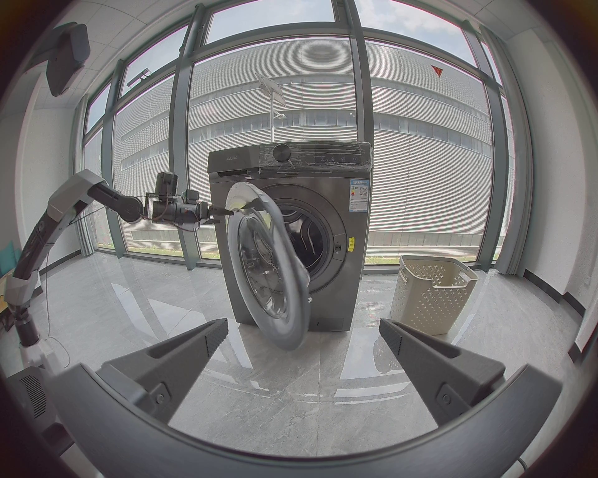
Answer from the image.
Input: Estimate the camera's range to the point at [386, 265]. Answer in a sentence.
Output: The estimated depth of the point at [386, 265] from the camera is 1290 millimeters.
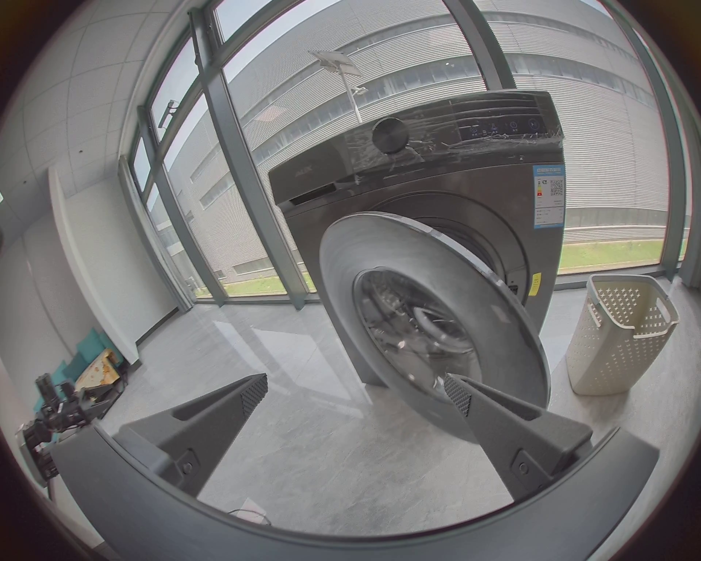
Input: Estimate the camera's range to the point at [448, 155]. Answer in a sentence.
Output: The estimated depth of the point at [448, 155] from the camera is 245 millimeters.
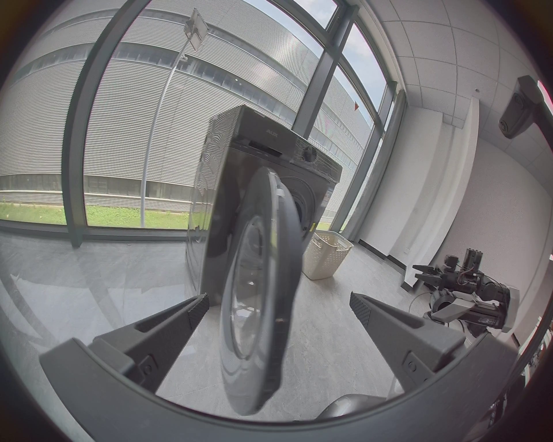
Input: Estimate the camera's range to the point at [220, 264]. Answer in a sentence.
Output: The estimated depth of the point at [220, 264] from the camera is 543 millimeters.
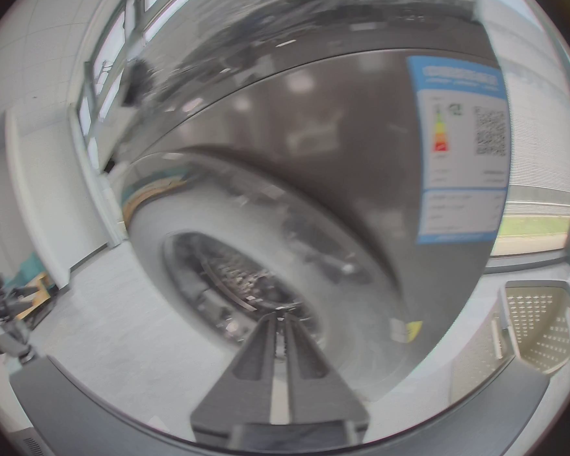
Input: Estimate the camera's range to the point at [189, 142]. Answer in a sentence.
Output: The estimated depth of the point at [189, 142] from the camera is 119 millimeters.
